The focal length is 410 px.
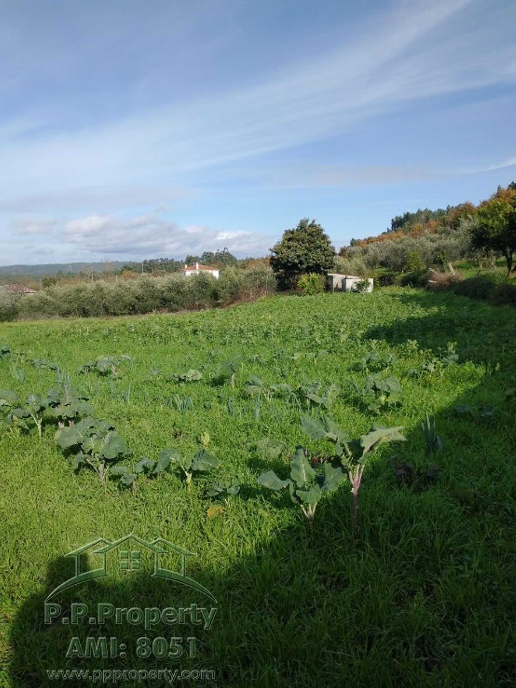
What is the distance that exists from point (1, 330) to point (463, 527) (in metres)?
20.4

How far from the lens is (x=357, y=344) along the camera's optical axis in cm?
822

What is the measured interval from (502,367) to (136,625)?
584 cm

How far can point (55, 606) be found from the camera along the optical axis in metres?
2.17

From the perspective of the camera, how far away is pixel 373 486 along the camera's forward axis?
2979 millimetres

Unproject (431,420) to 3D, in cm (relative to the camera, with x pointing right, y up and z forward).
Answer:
(176, -78, 413)

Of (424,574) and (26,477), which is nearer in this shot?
(424,574)

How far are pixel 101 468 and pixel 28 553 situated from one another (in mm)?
833

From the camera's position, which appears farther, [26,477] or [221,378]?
[221,378]

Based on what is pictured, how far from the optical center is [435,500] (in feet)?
8.97

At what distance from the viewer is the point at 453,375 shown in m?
5.62

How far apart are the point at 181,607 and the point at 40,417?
3192 millimetres

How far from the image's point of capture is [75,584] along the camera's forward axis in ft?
7.51

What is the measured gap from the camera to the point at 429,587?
2.17 meters

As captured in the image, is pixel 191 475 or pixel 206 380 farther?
pixel 206 380

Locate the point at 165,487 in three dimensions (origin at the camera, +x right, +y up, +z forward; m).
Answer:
(-0.73, -1.13, 3.21)

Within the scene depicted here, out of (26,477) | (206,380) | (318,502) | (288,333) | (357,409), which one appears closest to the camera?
(318,502)

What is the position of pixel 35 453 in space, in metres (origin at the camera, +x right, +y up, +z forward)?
(-2.17, -1.07, 3.98)

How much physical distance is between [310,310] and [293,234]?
607 inches

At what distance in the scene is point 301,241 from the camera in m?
30.4

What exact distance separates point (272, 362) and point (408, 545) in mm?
4968

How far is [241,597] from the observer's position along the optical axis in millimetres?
2170

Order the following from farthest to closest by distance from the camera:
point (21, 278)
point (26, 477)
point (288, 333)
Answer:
point (21, 278) > point (288, 333) > point (26, 477)
